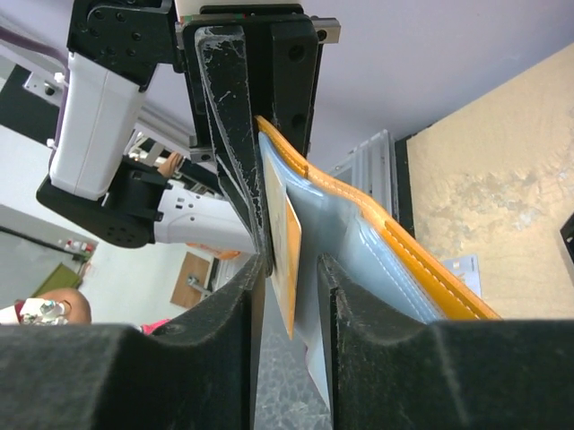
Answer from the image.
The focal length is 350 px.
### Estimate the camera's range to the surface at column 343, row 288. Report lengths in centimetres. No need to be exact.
10 centimetres

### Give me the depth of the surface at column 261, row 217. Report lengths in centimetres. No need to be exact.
18 centimetres

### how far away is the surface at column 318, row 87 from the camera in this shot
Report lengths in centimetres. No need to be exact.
62 centimetres

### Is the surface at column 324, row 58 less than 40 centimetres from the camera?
no

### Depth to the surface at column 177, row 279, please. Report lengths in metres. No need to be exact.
2.76 metres

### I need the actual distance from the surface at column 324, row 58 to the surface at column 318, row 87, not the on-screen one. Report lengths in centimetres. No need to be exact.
6 centimetres

